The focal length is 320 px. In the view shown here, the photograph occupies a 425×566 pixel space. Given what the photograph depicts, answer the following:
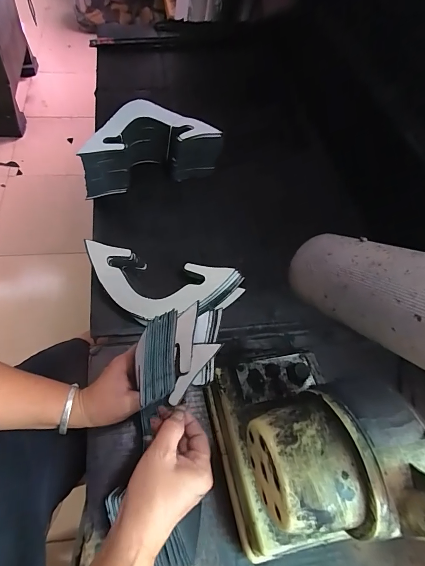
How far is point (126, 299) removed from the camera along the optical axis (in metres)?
0.49

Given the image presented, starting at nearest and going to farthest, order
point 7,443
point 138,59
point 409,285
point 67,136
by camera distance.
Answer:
point 409,285 → point 7,443 → point 138,59 → point 67,136

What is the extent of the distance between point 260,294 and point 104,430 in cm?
33.0

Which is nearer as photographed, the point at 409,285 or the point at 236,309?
the point at 409,285

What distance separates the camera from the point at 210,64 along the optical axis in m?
1.00

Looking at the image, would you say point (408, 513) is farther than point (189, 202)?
No

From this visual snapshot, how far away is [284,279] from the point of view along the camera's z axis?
59.7cm

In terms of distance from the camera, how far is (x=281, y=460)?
30.3 centimetres

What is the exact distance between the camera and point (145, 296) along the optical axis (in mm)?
508

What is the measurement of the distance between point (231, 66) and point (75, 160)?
1.01m

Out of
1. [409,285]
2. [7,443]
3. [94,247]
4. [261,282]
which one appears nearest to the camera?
[409,285]

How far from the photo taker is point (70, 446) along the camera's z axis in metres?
0.51

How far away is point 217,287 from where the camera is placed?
541 mm

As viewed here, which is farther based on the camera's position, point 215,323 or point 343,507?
point 215,323

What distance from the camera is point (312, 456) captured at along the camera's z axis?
0.30 meters

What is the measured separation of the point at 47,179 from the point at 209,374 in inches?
65.03

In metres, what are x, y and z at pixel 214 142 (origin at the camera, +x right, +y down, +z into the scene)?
(-0.007, -0.286, 0.620)

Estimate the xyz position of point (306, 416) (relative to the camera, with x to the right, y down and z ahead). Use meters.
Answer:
(0.080, 0.120, 0.331)

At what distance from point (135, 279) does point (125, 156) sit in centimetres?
23.7

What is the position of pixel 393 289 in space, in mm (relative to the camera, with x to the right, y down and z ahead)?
(98, 0, 202)

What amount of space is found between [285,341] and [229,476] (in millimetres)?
218

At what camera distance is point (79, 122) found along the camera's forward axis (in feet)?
5.78

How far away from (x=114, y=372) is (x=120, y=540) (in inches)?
6.68
